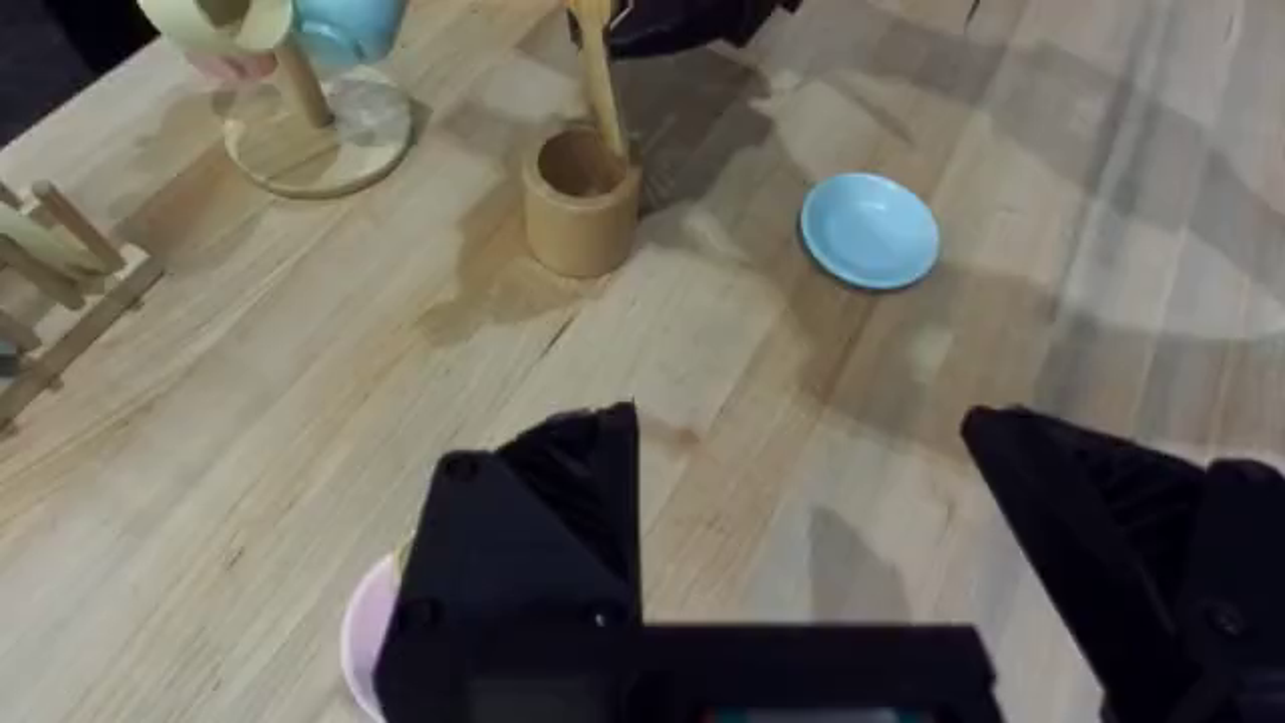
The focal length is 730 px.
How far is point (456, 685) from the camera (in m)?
0.11
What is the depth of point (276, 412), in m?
0.34
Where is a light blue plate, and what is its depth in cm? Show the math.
Location: (872, 237)
Edges: (806, 199), (935, 264)
Size in pixels = sqrt((935 - 806)^2 + (264 - 199)^2) = 144 px
True size: about 8.0 cm
Distance from the camera = focal length * true size / size in pixels = 730 * 8.0 / 144 = 40.6 cm
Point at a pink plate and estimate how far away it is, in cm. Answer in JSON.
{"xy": [368, 613], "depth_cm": 29.9}
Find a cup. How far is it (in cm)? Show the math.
Location: (346, 29)
Edges: (298, 34), (396, 34)
Size in pixels = 396 - 298 = 98 px
True size: about 4.2 cm
Distance from the camera = focal length * true size / size in pixels = 730 * 4.2 / 98 = 31.3 cm
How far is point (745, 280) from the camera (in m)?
0.40
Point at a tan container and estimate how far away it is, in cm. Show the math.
Location: (583, 169)
Edges: (581, 127), (581, 276)
Size in pixels = 276 - 127 = 149 px
True size: about 7.4 cm
Distance from the camera = focal length * true size / size in pixels = 730 * 7.4 / 149 = 36.3 cm
